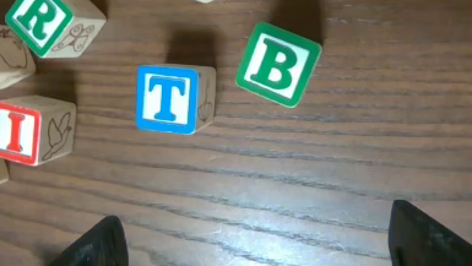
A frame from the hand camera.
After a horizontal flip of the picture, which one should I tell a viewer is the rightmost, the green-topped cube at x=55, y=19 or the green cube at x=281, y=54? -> the green-topped cube
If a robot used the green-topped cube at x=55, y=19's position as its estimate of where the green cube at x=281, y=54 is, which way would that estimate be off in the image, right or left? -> left
